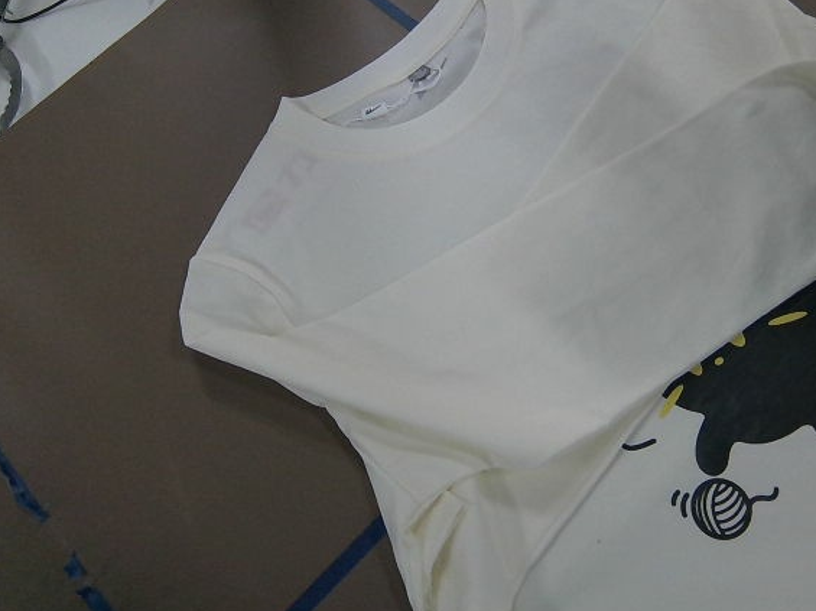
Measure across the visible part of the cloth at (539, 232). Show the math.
Physical span: about 29.8 cm
Edge pixels: (364, 70), (687, 369)
Apparent span = sqrt((687 - 364)^2 + (369 - 70)^2) = 440 px
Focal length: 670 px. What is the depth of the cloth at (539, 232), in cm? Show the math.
Distance = focal length * physical span / apparent span = 670 * 29.8 / 440 = 45.4 cm
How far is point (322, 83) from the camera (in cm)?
48.3
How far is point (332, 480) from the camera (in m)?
0.39
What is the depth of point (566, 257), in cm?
41.6
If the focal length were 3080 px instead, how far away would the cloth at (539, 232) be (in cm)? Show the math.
Distance = focal length * physical span / apparent span = 3080 * 29.8 / 440 = 208.6 cm
